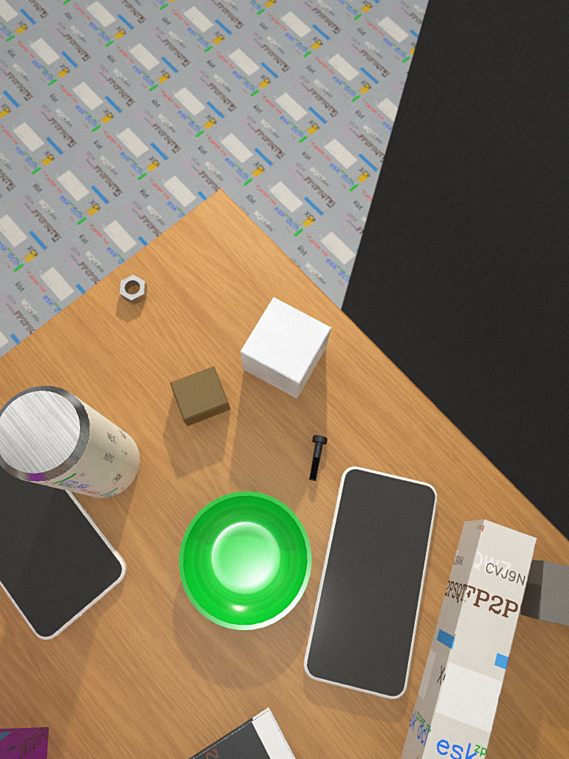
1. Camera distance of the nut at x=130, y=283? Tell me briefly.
Somewhere near 48.4 cm.
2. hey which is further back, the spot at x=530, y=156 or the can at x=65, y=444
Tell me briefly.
The spot at x=530, y=156 is deeper.
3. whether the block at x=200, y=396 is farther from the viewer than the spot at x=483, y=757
yes
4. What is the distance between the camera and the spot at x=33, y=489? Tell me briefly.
The depth is 43.7 cm.
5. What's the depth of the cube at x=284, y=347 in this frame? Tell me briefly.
Roughly 42.6 cm from the viewpoint.
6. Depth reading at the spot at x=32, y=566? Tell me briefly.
That's 42.3 cm.
